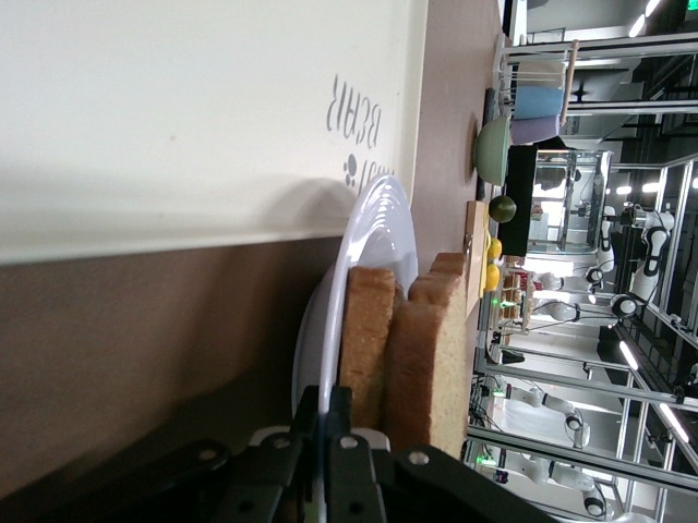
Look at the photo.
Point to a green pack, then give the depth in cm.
There isn't a green pack in this view.

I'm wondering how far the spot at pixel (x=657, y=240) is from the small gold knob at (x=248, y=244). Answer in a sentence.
I'd need a view that shows the small gold knob, and this one doesn't.

